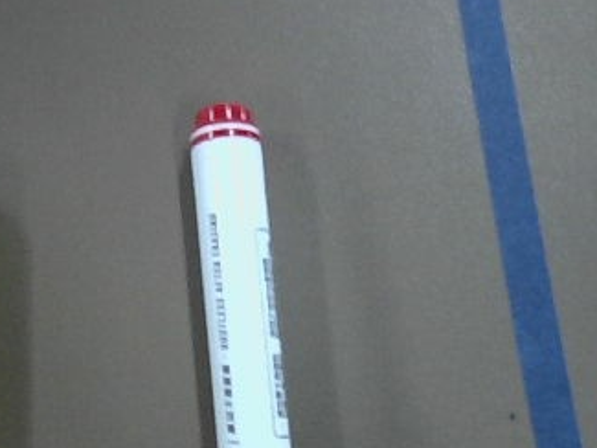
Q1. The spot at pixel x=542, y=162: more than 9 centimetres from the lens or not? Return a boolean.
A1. True

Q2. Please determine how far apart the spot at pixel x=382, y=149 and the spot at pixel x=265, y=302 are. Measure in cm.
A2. 4.9 centimetres

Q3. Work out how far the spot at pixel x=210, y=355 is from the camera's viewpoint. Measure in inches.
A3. 7.4 inches

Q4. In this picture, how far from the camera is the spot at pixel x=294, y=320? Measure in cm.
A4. 19.0 centimetres

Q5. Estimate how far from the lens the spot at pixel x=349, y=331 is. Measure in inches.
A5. 7.5 inches

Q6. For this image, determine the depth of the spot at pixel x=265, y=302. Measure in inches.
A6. 7.0 inches

